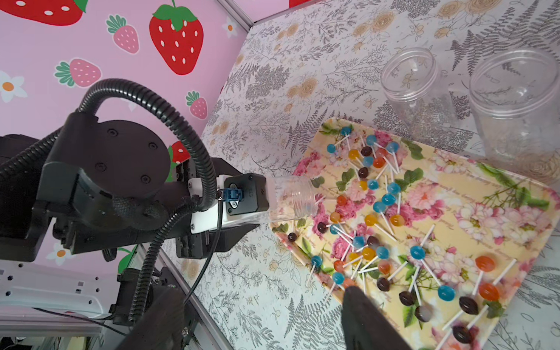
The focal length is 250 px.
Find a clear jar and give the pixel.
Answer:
(292, 198)

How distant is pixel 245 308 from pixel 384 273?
0.247m

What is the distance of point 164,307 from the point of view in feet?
0.271

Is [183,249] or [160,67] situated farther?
[160,67]

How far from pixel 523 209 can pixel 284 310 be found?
0.309 meters

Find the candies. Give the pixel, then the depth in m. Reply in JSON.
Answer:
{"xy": [378, 206], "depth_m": 0.348}

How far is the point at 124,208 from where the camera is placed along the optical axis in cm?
15.9

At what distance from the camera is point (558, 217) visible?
244 mm

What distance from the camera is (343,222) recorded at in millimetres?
381

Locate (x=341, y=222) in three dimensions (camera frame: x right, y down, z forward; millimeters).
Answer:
(87, 63, 383)

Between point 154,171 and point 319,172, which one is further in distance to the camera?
point 319,172

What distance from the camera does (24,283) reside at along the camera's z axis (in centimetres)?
32.6

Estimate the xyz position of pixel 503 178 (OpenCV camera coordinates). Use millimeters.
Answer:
(229, 2, 282)

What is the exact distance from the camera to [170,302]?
8.6cm

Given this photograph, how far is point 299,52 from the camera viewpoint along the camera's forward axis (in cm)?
60.8

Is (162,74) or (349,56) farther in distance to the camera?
(162,74)

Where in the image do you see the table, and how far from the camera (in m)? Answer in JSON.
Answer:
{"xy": [294, 67], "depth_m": 0.598}

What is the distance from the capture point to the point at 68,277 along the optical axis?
0.380 metres

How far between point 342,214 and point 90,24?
74.0 cm

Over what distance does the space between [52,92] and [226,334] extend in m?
0.657

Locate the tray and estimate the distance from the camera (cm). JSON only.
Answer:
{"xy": [514, 220], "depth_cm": 27.2}
